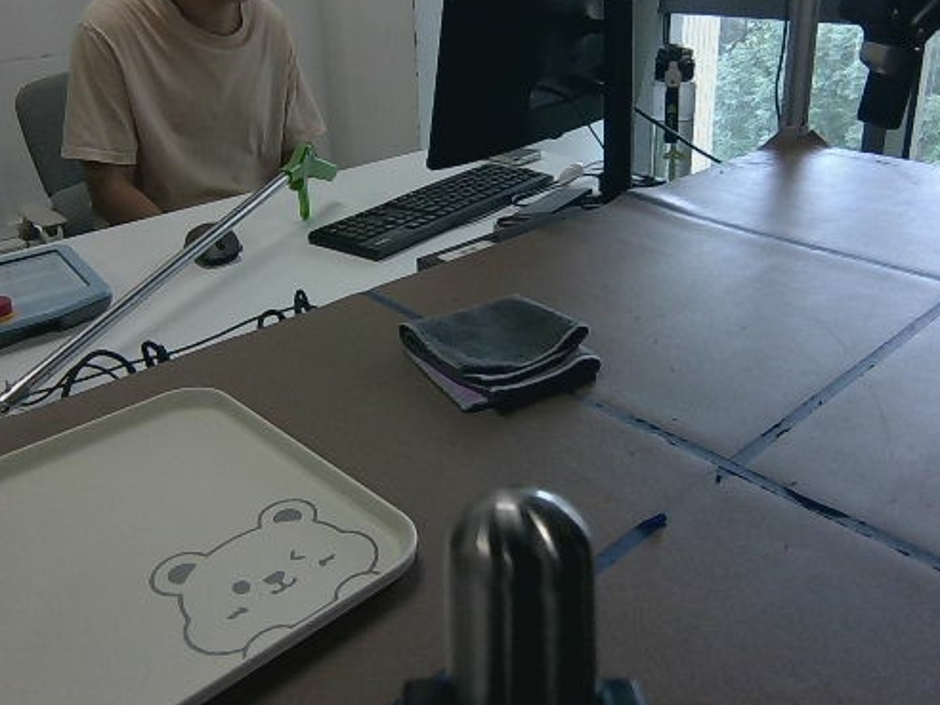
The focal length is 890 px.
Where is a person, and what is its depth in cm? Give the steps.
Pixel: (192, 62)
Opposite edges: (71, 50), (275, 7)
Apparent size = sqrt((275 - 71)**2 + (50 - 7)**2) = 208 px
Real size ~ 36.1 cm
Distance = focal length * real size / apparent size = 890 * 36.1 / 208 = 154.5 cm
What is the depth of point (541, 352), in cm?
68.7
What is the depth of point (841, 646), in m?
0.425
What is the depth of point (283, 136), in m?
1.707
